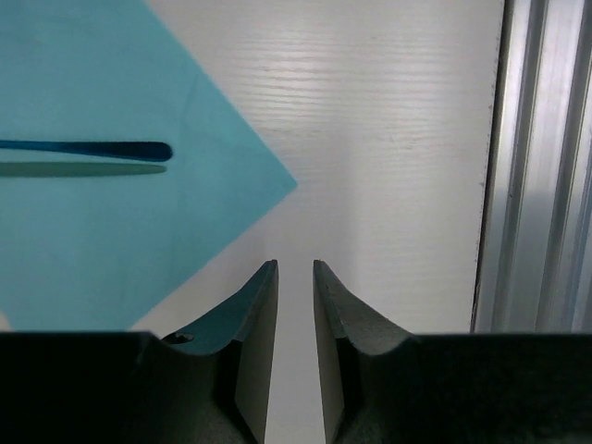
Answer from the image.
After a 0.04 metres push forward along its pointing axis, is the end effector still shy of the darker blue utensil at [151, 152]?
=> yes
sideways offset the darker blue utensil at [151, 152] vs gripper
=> Lining my fingers up with the darker blue utensil at [151, 152] takes a sideways move of 8.2 centimetres left.
